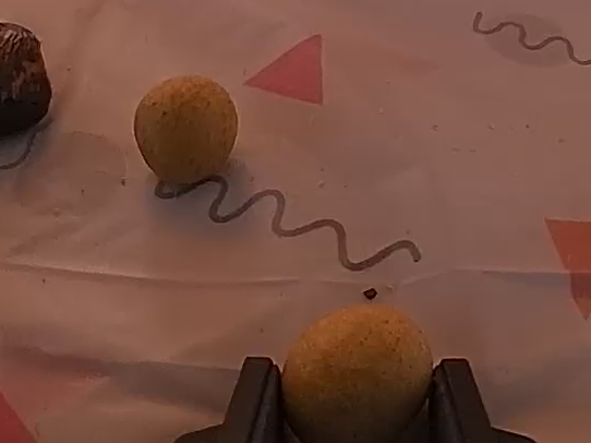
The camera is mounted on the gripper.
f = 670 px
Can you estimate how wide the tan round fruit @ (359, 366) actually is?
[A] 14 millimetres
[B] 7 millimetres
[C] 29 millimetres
C
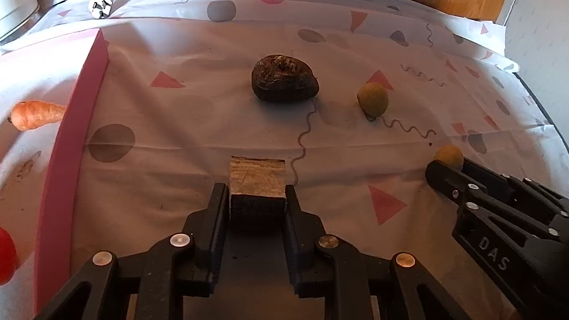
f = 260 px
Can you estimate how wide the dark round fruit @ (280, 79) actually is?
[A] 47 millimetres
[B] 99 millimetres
A
